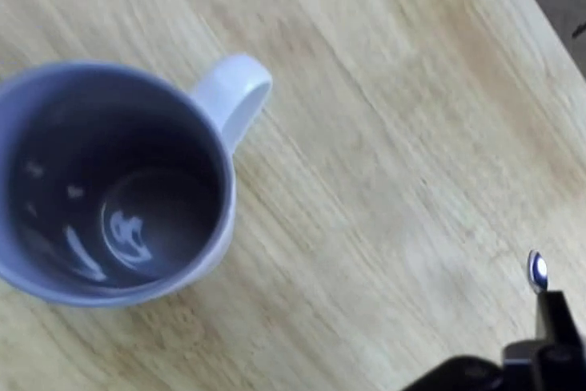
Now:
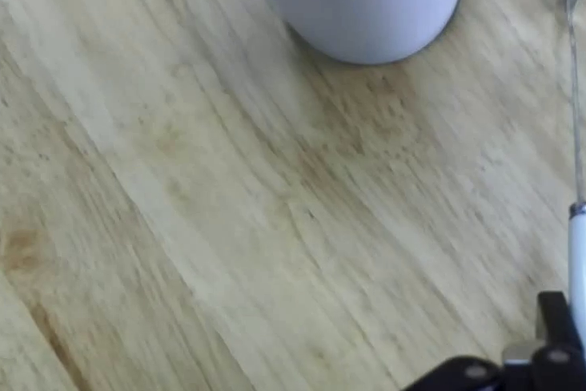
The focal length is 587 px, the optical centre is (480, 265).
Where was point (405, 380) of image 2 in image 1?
out of view
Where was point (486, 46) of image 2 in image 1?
[251, 270]
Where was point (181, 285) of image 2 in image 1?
out of view
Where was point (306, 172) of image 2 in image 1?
[121, 366]
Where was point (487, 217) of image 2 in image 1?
[256, 385]
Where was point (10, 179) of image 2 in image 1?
out of view
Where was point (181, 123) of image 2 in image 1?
[15, 338]
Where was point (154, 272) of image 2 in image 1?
out of view
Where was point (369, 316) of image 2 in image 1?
out of view
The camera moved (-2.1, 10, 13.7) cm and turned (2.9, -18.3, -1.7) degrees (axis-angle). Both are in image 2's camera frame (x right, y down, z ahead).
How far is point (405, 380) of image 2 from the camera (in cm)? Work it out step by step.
Same point in image 1: out of view, so can't triangulate
Depth by eye ≈ 20.7 cm
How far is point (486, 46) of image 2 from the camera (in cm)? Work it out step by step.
Same point in image 1: (251, 270)
Lens distortion: small
Corrected for the turn = (251, 270) rotated by (-2.9, 18.3, 1.7) degrees = (448, 295)
Disparity in y = 295 - 46 = 249 px
Pixels from centre = 295 - 265 = 30 px
Depth = (focal length * move down - pixels from centre * move ahead) / disparity = (587 * 10 - 30 * 13.7) / 249 = (5870 - 411) / 249 = 5459 / 249 = 21.9 cm
